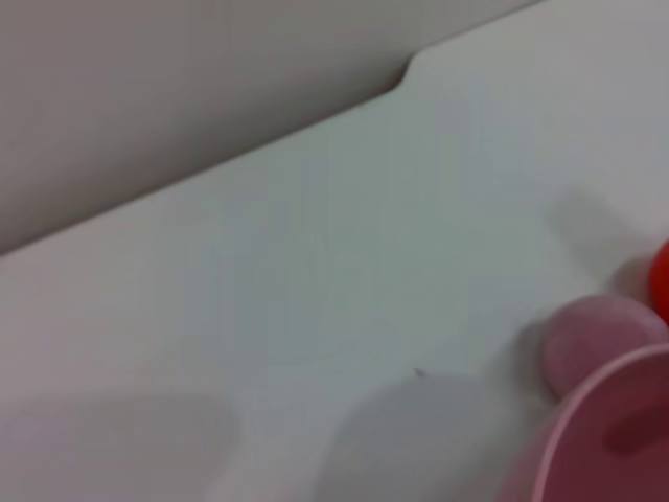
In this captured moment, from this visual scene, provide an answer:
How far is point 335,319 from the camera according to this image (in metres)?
0.34

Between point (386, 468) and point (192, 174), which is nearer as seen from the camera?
point (386, 468)

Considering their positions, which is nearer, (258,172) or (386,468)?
(386,468)

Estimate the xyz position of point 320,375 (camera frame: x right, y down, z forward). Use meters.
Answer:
(-0.004, 0.061, 0.316)

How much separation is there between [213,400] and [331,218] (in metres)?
0.13

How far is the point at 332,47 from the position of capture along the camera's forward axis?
40.9cm

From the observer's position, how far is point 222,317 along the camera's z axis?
0.33 m

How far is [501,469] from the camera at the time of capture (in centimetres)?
30.5

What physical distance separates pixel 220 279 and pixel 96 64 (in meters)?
0.12

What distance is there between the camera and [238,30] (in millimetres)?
344

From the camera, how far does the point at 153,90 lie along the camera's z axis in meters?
0.34

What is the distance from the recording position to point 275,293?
1.115 ft

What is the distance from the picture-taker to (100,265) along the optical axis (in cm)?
33.0

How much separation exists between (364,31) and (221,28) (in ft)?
0.39

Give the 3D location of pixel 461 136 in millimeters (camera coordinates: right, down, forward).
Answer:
(93, -81, 442)

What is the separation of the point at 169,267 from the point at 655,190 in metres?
0.33

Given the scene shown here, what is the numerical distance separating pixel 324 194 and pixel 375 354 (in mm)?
109

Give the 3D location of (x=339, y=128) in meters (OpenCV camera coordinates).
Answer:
(0.008, -0.084, 0.425)

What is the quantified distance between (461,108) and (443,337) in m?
0.19

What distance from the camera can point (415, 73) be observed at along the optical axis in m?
0.47
